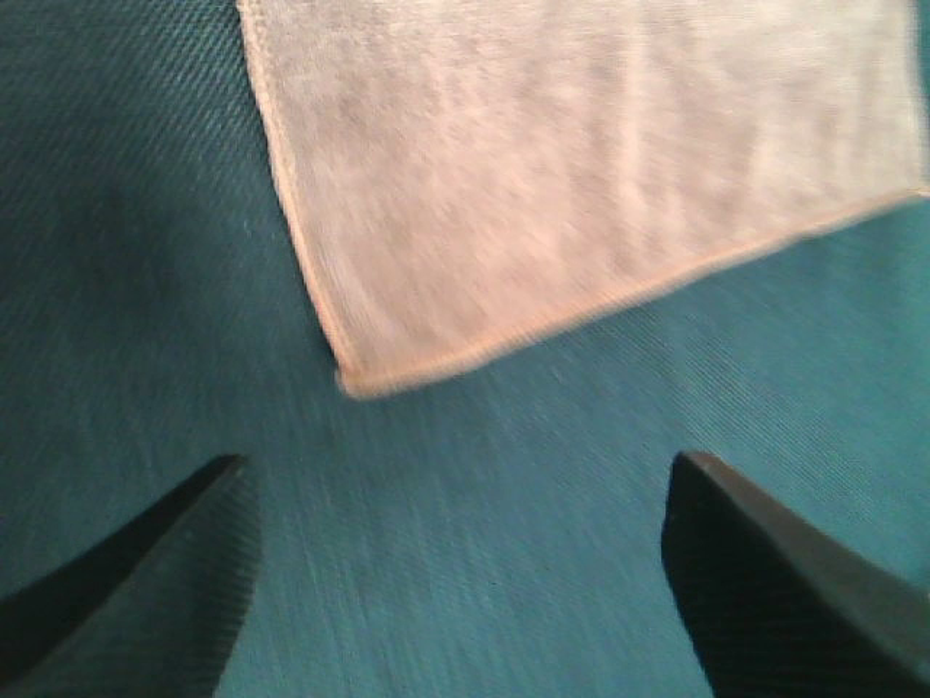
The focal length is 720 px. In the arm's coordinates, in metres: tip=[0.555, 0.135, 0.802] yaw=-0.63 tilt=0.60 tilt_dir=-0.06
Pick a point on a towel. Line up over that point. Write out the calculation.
Towel: at (581, 162)
Spot straight below the gripper: (308, 424)
Gap right in the picture ≈ 0.097 m
Gap up in the picture ≈ 0.078 m
Picture right, in the arm's axes = (cos(yaw), sin(yaw)) = (cos(-0.63), sin(-0.63)) = (0.808, -0.589)
Picture up, in the arm's axes = (-sin(yaw), cos(yaw)) = (0.589, 0.808)
Move = gap right · picture right + gap up · picture up = 0.097 · (0.808, -0.589) + 0.078 · (0.589, 0.808) = (0.124, 0.006) m
Target = tip + move = (0.555, 0.135) + (0.124, 0.006) = (0.679, 0.141) m
Length of the move = √(0.124² + 0.006²) = 0.124 m
Already lined up (within 0.02 m)? 0.124 ≥ 0.02, so no
